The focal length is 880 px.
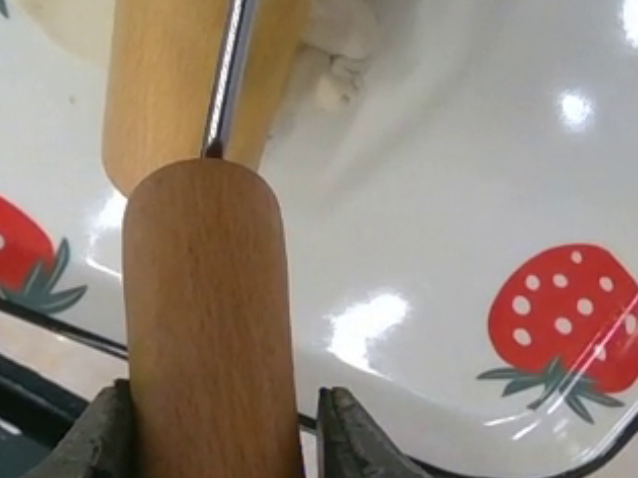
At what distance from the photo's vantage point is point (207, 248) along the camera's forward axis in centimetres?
14.0

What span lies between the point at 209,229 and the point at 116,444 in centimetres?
4.3

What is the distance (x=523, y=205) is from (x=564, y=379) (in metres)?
0.067

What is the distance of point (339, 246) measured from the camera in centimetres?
26.1

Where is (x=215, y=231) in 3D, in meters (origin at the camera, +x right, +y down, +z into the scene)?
(-0.017, -0.001, 0.142)

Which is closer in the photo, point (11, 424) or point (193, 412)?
point (193, 412)

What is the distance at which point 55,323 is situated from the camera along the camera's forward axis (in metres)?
0.312

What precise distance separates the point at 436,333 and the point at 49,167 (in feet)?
0.427

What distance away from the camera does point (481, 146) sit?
23.0 centimetres

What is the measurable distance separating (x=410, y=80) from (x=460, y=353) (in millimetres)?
96

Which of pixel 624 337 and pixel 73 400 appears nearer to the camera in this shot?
pixel 624 337

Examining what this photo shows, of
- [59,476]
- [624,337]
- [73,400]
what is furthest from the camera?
[73,400]

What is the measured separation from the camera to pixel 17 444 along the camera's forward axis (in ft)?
1.206

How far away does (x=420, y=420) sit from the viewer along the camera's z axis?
0.979ft

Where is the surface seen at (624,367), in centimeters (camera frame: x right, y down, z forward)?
(9.1, 3.9, 26.6)

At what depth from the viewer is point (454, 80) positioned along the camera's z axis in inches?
8.69

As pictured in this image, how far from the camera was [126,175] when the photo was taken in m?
0.203

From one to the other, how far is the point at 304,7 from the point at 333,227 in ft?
0.300

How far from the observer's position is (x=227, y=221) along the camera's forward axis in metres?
0.144

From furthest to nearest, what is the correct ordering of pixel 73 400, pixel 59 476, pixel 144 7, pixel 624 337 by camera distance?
pixel 73 400 → pixel 624 337 → pixel 144 7 → pixel 59 476

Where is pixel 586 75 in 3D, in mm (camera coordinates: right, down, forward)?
(63, -38, 213)

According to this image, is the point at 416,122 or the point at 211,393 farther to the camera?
the point at 416,122

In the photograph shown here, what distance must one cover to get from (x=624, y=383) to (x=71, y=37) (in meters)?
0.190
